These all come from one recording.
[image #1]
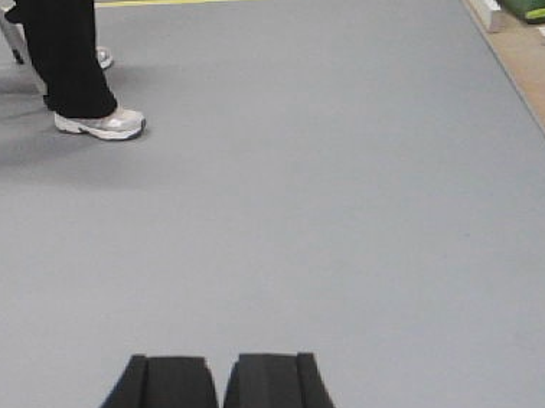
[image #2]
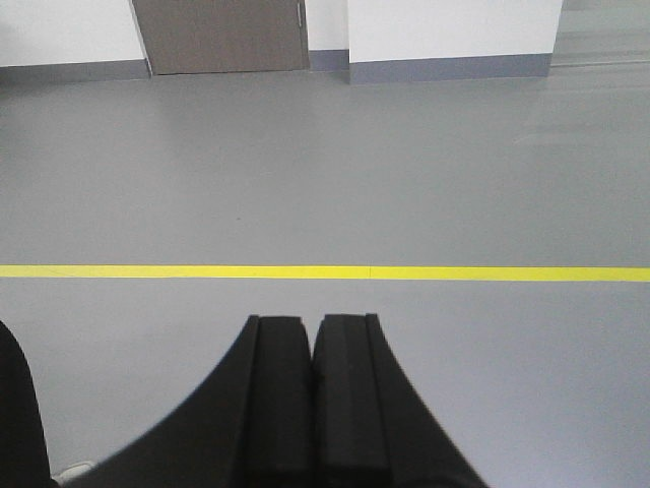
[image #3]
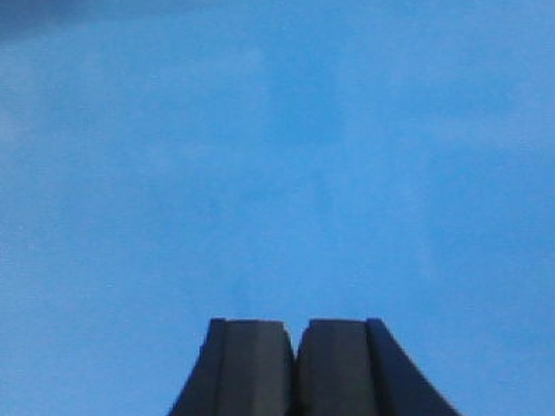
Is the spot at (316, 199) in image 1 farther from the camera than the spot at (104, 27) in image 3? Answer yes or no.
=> Yes.
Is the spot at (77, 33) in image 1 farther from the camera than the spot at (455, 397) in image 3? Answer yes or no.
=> Yes.
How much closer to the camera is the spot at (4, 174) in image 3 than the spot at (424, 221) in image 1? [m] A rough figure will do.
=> 1.3 metres.
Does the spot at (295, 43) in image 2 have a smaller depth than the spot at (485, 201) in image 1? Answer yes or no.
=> No.
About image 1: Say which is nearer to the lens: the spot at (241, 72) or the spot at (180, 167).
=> The spot at (180, 167).
